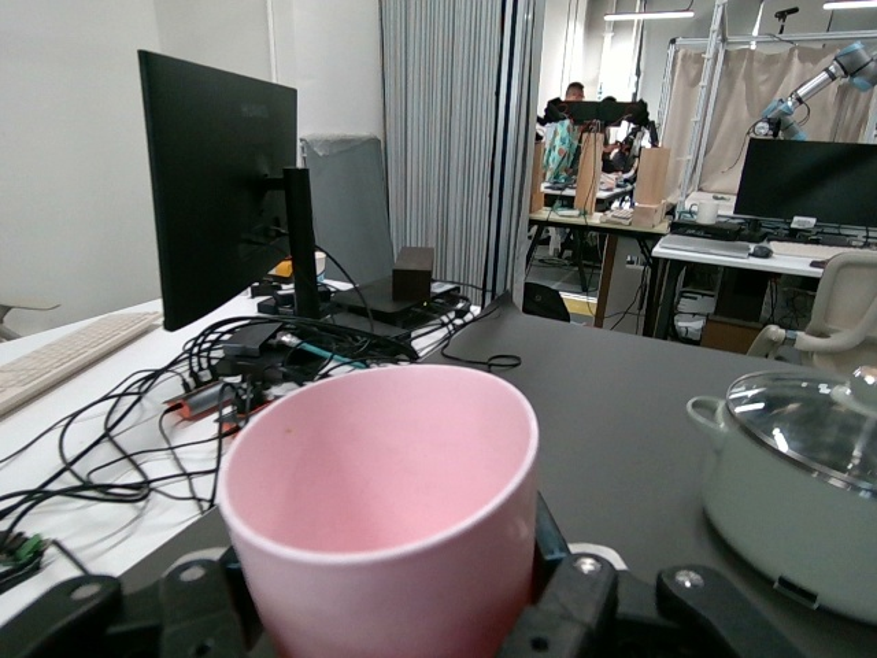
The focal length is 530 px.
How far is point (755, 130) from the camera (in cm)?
281.6
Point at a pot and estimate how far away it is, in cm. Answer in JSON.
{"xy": [789, 485], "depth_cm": 45.2}
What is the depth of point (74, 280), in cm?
208.4
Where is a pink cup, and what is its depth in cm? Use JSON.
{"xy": [378, 490], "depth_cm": 15.1}
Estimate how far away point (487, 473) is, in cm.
13.6
